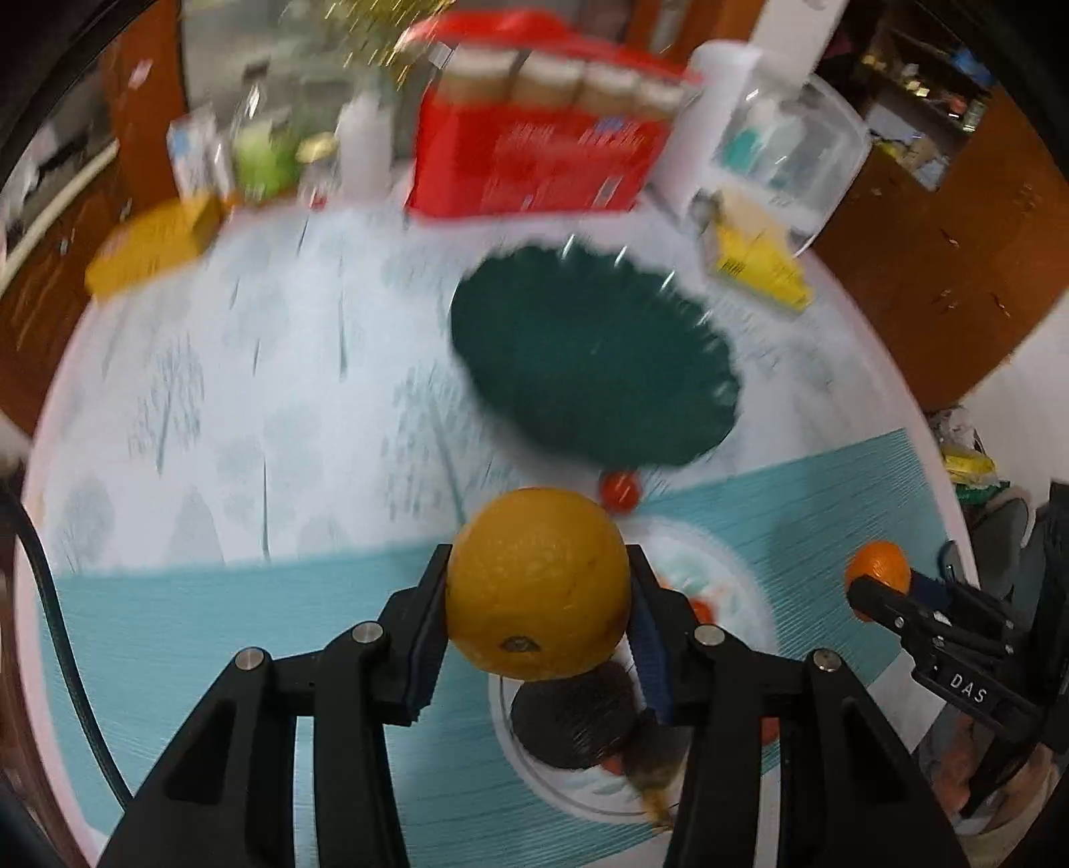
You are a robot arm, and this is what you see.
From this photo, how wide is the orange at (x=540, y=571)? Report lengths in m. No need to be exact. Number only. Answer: 0.05
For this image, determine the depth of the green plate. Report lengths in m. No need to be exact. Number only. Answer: 0.31
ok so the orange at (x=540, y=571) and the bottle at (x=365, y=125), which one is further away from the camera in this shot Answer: bottle
